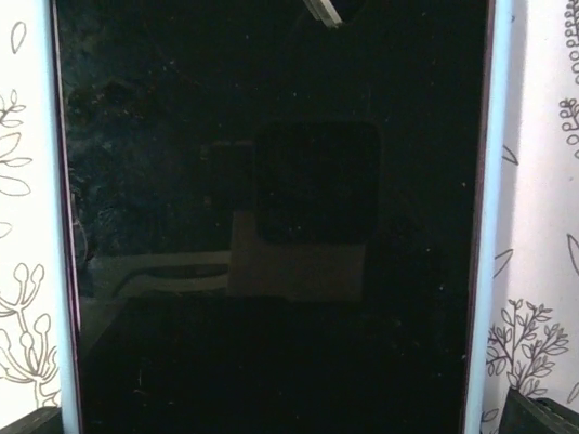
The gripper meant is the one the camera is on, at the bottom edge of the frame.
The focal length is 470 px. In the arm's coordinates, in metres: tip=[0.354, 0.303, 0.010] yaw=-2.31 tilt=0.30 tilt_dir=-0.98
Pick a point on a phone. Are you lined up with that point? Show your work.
Phone: at (278, 134)
Going straight down, the gripper lands at: (298, 429)
Error right in the image: about -0.002 m
Error up in the image: about 0.058 m
Image right, in the arm's axes = (cos(yaw), sin(yaw)) = (cos(-2.31), sin(-2.31)) = (-0.674, -0.739)
Image up, in the arm's axes = (-sin(yaw), cos(yaw)) = (0.739, -0.674)
Move = error right * image right + error up * image up = -0.002 * (-0.674, -0.739) + 0.058 * (0.739, -0.674) = (0.044, -0.038) m
Target = tip + move = (0.354, 0.303) + (0.044, -0.038) = (0.398, 0.265) m
Distance to move = sqrt(0.044^2 + (-0.038)^2) = 0.058 m
Lined up (within 0.02 m)? 0.058 >= 0.02, so no
